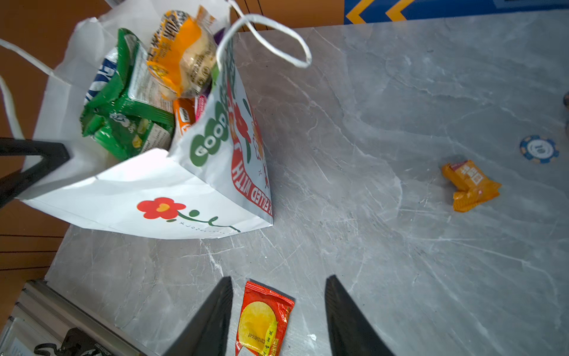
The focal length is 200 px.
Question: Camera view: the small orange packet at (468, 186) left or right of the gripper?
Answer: right

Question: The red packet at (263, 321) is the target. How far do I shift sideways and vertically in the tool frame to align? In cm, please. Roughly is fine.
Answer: left: 2, down: 24

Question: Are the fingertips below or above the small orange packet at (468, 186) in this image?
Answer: below

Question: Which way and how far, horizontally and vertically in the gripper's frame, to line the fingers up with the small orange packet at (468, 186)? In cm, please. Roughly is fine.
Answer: right: 27, down: 5

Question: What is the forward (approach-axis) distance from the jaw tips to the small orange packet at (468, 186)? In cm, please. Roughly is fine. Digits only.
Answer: 17

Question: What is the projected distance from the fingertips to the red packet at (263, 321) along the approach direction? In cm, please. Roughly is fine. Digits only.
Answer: 12

